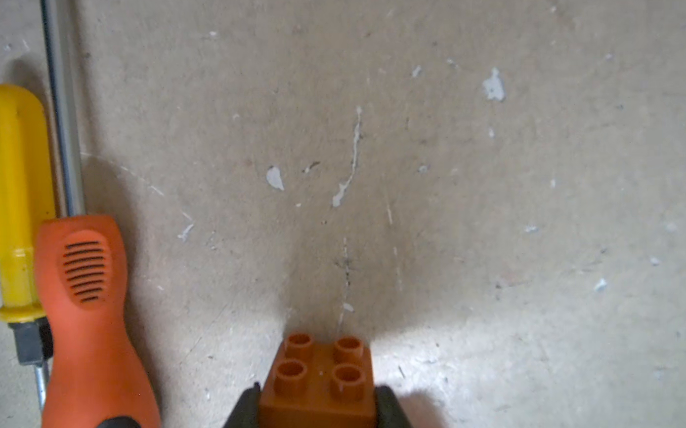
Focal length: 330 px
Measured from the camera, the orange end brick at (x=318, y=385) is 9.3cm away.
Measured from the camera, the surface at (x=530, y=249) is 11.1cm away.
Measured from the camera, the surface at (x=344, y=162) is 10.9cm away.
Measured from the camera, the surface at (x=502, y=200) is 10.9cm away.
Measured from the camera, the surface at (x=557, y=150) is 10.6cm away.
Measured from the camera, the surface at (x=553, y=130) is 10.6cm away.
